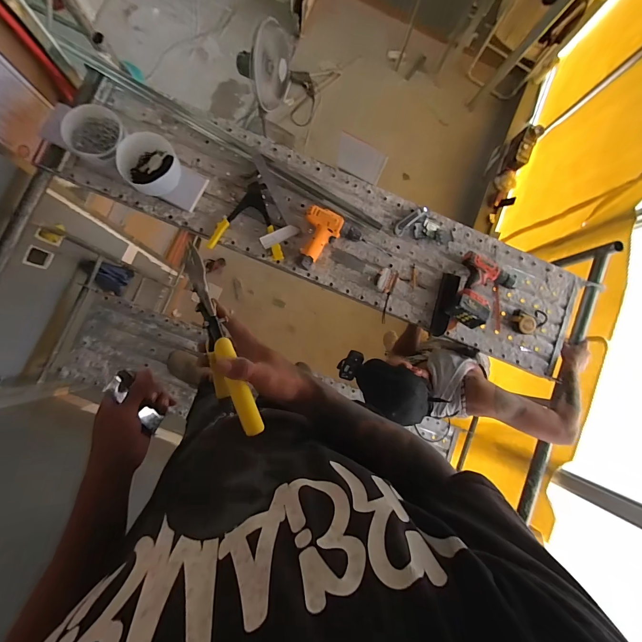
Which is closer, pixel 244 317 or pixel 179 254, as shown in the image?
pixel 179 254

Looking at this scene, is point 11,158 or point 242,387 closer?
point 242,387

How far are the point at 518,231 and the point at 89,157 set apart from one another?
2.610 m

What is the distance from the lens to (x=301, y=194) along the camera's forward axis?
108.2cm

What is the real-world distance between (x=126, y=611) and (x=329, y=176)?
1.117 m

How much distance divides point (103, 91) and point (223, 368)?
120.5cm

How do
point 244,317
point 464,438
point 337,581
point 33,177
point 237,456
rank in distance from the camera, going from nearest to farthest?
point 337,581 < point 237,456 < point 33,177 < point 464,438 < point 244,317

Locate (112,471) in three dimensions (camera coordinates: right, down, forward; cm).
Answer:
(-25.9, 18.7, 40.6)

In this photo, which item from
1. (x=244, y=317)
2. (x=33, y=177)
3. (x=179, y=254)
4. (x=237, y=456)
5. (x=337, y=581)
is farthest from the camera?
(x=244, y=317)

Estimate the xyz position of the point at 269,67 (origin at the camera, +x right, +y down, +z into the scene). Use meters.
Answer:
(-0.314, -1.539, 1.983)

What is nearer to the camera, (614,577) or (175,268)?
(614,577)

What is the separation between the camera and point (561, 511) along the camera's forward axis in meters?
1.229

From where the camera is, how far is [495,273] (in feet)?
3.566

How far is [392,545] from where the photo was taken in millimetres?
236

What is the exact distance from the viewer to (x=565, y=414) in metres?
0.980

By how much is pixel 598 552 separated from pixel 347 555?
143.7 cm

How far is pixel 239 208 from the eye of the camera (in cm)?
102.8

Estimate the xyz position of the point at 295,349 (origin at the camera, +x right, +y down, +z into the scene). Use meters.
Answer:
(-0.223, 0.243, 2.797)

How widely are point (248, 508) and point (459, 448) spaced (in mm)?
1494

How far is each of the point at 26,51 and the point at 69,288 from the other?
32.75 inches

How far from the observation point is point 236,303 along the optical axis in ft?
9.126

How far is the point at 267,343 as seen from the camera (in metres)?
2.837

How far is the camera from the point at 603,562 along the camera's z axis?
111.0cm
